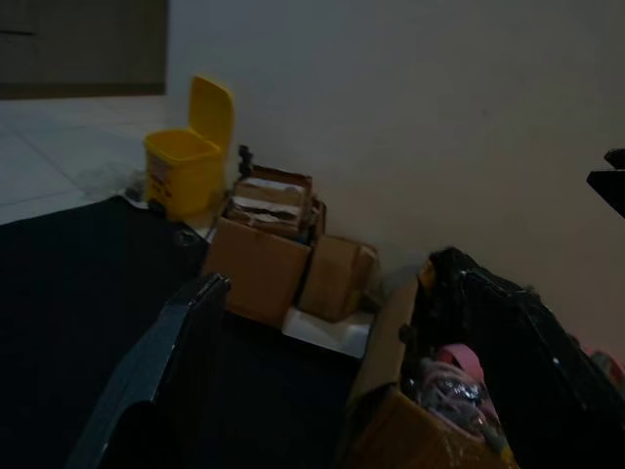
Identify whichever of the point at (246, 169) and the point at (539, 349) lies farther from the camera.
The point at (246, 169) is more distant.
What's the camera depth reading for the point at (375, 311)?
I'd say 111.1 cm.
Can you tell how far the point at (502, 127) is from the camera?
The point at (502, 127) sits about 88.9 cm away.
